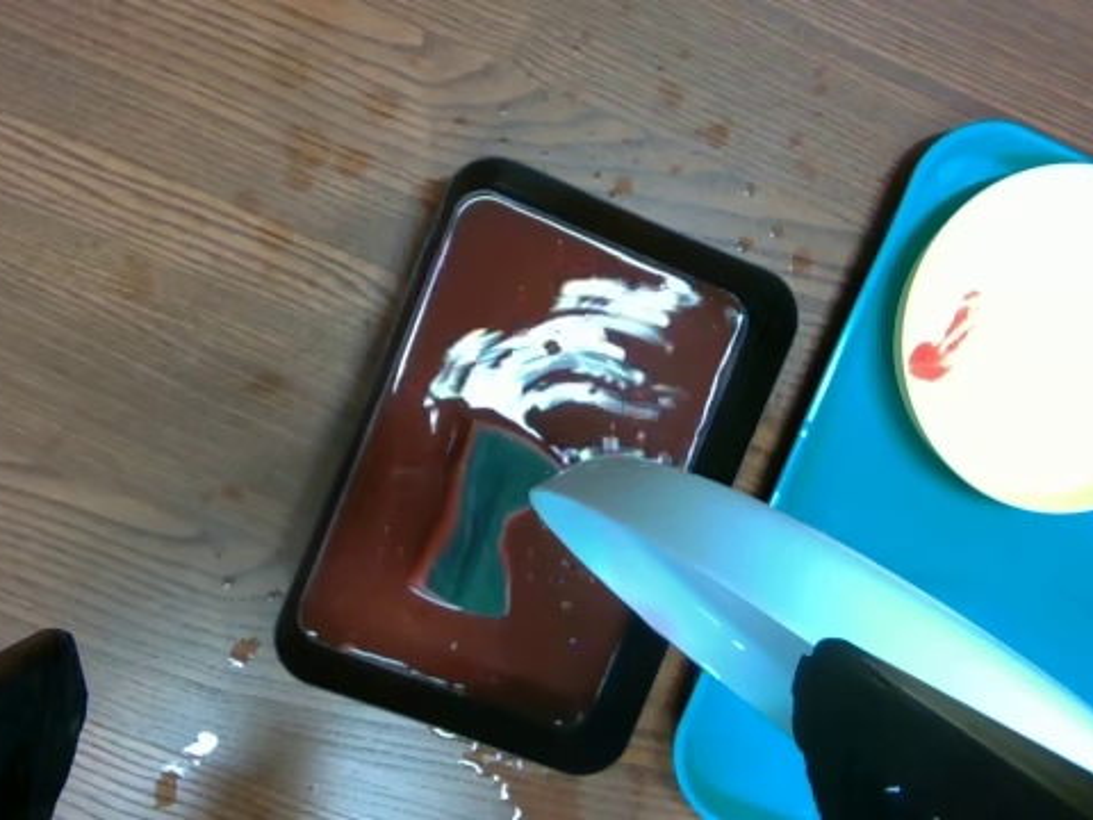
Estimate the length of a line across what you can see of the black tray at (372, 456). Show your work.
Actual span ≈ 28.5 cm
Edges: (433, 723), (635, 217)
Apparent span = sqrt((635 - 433)^2 + (723 - 217)^2) = 545 px
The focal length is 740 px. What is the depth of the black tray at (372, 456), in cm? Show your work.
Depth = focal length * actual span / apparent span = 740 * 28.5 / 545 = 38.7 cm
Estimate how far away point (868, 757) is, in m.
0.081
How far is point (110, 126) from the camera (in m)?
0.373
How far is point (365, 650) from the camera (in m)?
0.394
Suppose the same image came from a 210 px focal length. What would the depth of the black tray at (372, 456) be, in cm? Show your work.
Depth = focal length * actual span / apparent span = 210 * 28.5 / 545 = 11.0 cm
